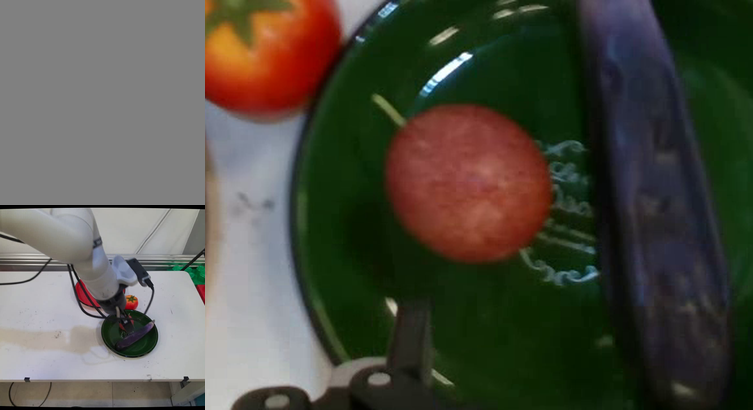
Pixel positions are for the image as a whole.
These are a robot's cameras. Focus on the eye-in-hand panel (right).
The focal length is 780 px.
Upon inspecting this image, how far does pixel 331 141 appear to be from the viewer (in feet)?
1.07

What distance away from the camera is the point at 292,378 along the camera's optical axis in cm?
34.1

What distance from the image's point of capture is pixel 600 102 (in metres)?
0.31

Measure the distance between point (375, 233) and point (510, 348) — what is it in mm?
76

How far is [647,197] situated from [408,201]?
0.09 meters

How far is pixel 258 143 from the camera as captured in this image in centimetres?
35.4

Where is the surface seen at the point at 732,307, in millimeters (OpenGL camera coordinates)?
(97, -39, -307)

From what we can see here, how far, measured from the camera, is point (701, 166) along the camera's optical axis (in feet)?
1.01

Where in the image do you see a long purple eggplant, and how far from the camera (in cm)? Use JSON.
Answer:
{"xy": [651, 168], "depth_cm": 30.0}

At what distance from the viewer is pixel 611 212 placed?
314 mm

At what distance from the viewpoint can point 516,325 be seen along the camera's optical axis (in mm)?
336

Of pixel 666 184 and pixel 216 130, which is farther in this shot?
pixel 216 130

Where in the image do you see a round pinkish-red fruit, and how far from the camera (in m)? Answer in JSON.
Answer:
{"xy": [468, 183], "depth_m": 0.289}

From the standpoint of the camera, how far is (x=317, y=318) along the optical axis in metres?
0.32

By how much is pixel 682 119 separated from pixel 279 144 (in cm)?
17.5

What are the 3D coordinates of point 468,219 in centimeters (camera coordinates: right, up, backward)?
(-0.4, -0.5, -29.0)

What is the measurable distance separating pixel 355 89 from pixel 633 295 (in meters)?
0.14

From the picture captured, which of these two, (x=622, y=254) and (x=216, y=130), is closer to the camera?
(x=622, y=254)
